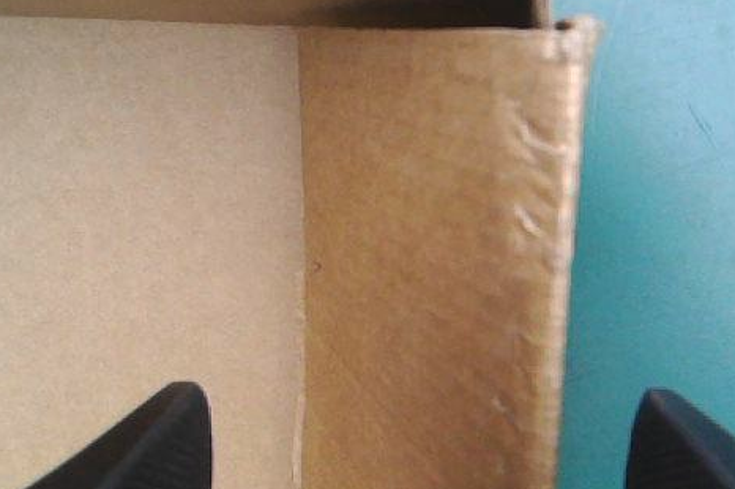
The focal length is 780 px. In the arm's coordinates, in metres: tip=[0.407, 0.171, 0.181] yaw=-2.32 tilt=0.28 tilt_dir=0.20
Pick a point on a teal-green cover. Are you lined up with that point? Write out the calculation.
Teal-green cover: pixel (729, 210)
Spot straight below the gripper: (493, 293)
Gap right in the image ≈ 0.057 m
Gap up in the image ≈ 0.026 m
Image right, in the arm's axes = (cos(yaw), sin(yaw)) = (cos(-2.32), sin(-2.32)) = (-0.681, -0.732)
Image up, in the arm's axes = (-sin(yaw), cos(yaw)) = (0.732, -0.681)
Move = gap right × image right + gap up × image up = 0.057 × (-0.681, -0.732) + 0.026 × (0.732, -0.681) = (-0.020, -0.059) m
Target = tip + move = (0.407, 0.171) + (-0.020, -0.059) = (0.387, 0.112) m
Length of the move = √((-0.020)² + (-0.059)²) = 0.062 m
Lined up (within 0.02 m)? 0.062 ≥ 0.02, so no
